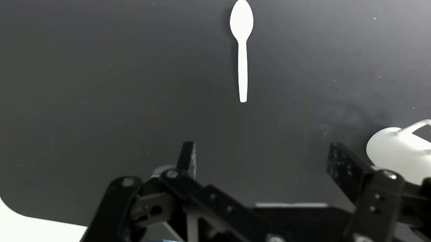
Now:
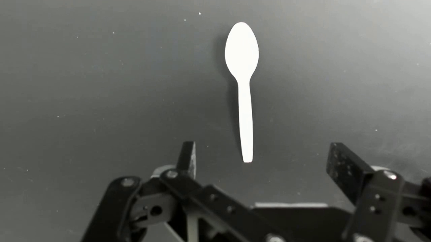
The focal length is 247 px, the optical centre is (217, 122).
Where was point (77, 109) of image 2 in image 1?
[124, 60]
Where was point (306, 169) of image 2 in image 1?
[285, 109]
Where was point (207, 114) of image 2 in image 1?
[215, 66]
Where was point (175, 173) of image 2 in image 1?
on the gripper
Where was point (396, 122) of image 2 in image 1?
[349, 76]
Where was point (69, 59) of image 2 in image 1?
[121, 23]
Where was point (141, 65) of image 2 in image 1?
[170, 28]
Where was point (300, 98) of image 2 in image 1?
[281, 56]
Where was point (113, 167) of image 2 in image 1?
[147, 104]
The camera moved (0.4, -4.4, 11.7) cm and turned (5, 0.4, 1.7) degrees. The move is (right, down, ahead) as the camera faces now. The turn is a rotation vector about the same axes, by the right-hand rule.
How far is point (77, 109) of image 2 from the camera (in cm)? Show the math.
Same point in image 1: (124, 60)
Lens distortion: small
With the camera's turn undone = (124, 60) rotated by (-5, -0.4, -1.7) degrees = (122, 85)
Disparity in x = 122 - 77 = 45 px
Pixels from centre = 122 - 217 = -95 px
Depth = (focal length · move right - pixels from centre · move ahead) / disparity = (247 · 0.4 - (-95) · 11.7) / 45 = (98.8 - (-1111.5)) / 45 = 1210.3 / 45 = 26.9 cm
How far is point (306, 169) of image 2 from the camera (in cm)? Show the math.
Same point in image 1: (285, 109)
Lens distortion: small
With the camera's turn undone = (285, 109) rotated by (-5, -0.4, -1.7) degrees = (283, 129)
Disparity in y = 129 - 169 = -40 px
Pixels from centre = 129 - 122 = 7 px
Depth = (focal length · move down - pixels from centre · move ahead) / disparity = (247 · (-4.4) - 7 · 11.7) / (-40) = (-1086.8 - 81.9) / (-40) = -1168.7 / (-40) = 29.2 cm
